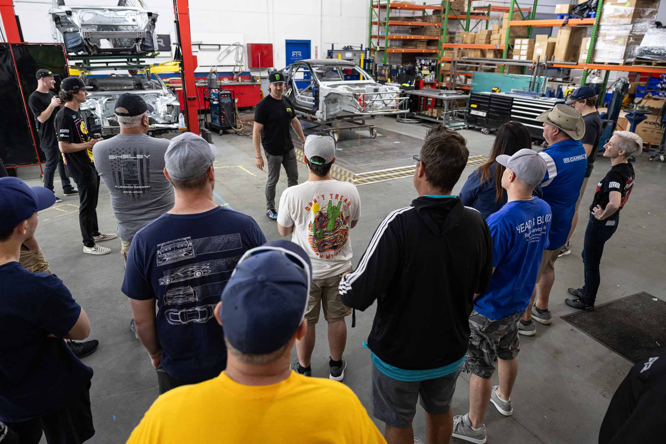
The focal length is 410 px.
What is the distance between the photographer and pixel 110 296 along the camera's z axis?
4.29 metres

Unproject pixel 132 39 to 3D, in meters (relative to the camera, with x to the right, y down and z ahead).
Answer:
(-4.26, -3.88, 8.64)

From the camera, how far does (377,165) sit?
29.5 ft

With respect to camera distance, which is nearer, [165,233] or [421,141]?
[165,233]

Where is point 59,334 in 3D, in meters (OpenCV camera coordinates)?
(-1.20, 0.49, 1.78)

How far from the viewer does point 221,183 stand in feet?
25.4

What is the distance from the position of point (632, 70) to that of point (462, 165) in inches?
382

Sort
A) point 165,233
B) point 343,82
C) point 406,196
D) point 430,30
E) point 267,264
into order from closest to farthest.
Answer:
point 267,264 → point 165,233 → point 406,196 → point 343,82 → point 430,30

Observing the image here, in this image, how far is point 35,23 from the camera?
12.5 metres

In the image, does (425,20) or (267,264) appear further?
(425,20)

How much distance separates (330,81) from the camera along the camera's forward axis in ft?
36.5

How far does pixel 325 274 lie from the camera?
2.87m

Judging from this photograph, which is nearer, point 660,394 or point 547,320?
point 660,394

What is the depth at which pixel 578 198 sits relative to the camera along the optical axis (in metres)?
4.31

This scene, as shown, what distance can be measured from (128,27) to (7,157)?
3.48 m

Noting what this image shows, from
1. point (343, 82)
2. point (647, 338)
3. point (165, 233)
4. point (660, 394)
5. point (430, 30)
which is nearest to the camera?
point (660, 394)

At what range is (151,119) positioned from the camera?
816cm

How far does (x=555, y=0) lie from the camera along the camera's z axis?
74.1ft

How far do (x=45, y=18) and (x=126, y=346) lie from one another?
13671mm

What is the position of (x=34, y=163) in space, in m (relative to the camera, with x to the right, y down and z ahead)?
(-5.92, -1.17, 8.08)

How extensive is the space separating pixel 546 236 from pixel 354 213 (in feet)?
4.07

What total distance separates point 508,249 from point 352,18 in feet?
58.6

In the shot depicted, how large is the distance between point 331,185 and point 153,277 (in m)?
1.35
